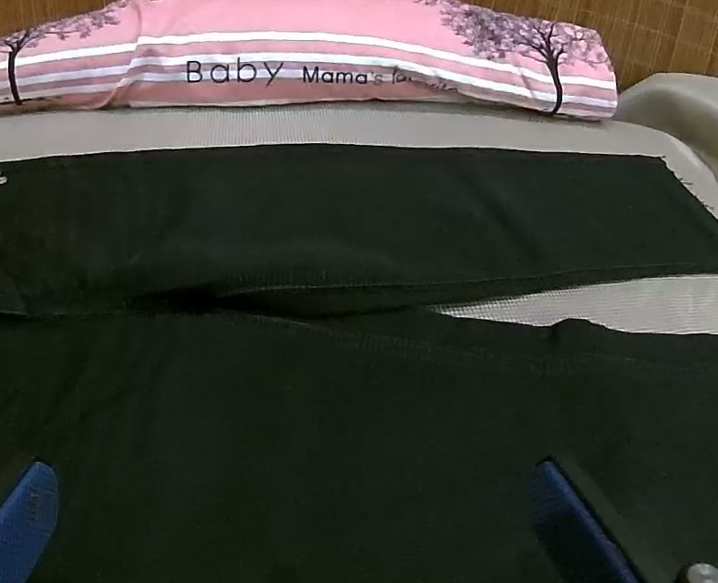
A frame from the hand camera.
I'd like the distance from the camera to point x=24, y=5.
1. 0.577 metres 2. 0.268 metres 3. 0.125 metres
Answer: 1. 0.577 metres
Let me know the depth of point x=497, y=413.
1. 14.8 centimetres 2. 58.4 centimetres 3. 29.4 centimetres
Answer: 3. 29.4 centimetres
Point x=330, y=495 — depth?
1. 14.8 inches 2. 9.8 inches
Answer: 2. 9.8 inches
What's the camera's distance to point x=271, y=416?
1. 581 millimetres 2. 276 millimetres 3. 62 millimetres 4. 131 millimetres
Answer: 2. 276 millimetres
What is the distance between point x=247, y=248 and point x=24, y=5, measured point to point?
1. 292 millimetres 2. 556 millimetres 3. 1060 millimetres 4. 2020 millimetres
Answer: 2. 556 millimetres
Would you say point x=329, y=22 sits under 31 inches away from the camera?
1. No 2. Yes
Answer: 2. Yes
